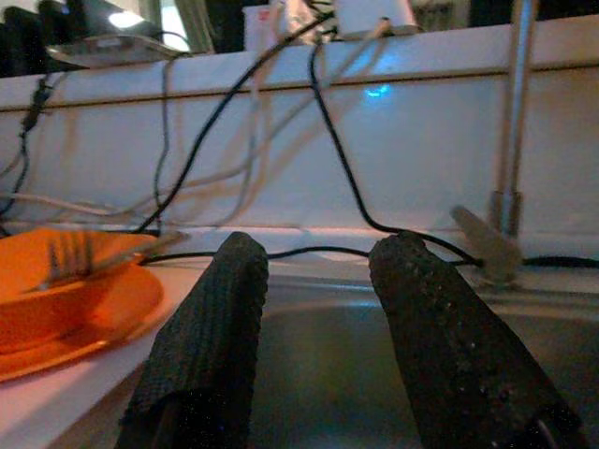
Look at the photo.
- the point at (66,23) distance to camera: 43.7cm
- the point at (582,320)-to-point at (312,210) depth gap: 12.9cm
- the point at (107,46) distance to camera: 39.0cm
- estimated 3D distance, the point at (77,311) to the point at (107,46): 27.7cm
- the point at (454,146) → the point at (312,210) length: 16.1cm
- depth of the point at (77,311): 27.1cm
